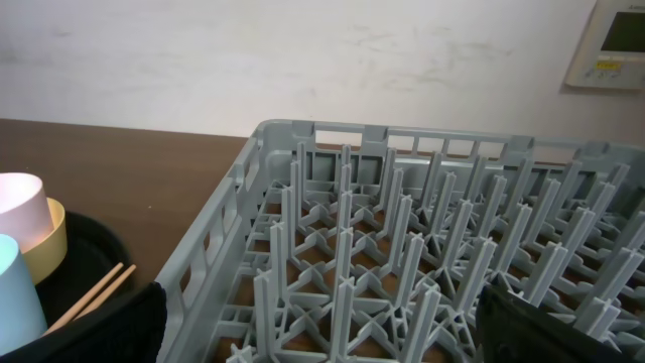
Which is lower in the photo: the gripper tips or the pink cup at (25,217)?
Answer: The gripper tips
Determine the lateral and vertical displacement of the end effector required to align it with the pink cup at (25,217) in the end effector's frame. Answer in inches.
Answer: Left by 9.8 in and down by 2.8 in
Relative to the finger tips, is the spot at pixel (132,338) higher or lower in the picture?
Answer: Lower
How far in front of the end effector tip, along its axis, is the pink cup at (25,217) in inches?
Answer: 6.4 in
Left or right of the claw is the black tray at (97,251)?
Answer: Left
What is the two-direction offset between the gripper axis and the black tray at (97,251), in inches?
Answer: Left by 9.3 in and down by 5.5 in
